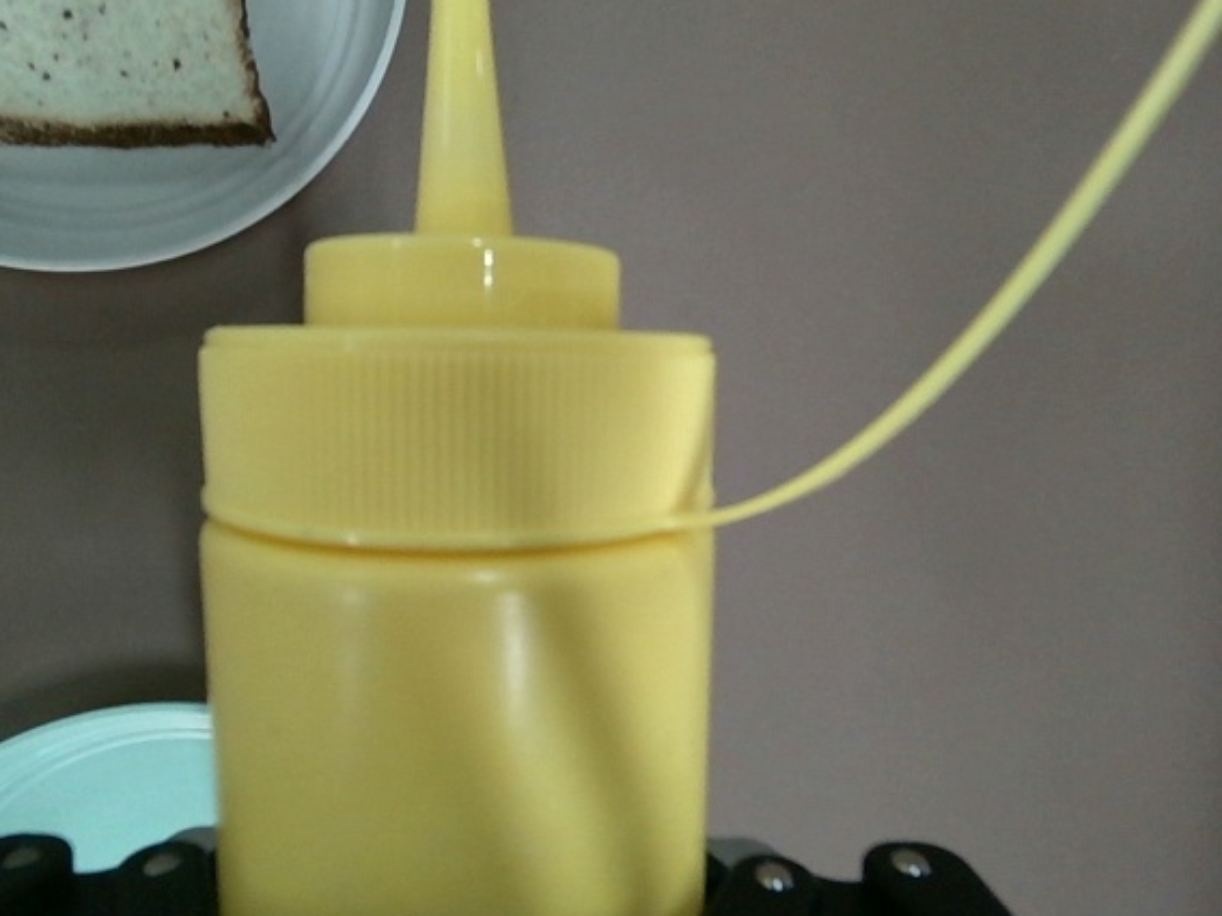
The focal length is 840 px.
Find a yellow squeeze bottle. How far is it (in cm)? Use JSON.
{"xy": [457, 639], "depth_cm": 7.9}
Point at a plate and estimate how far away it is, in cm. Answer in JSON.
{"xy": [65, 207], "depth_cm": 24.5}
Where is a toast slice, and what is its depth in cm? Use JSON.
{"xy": [123, 54], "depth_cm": 23.7}
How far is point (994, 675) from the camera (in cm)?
35.3
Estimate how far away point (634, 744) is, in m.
0.09
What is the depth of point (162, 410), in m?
0.27
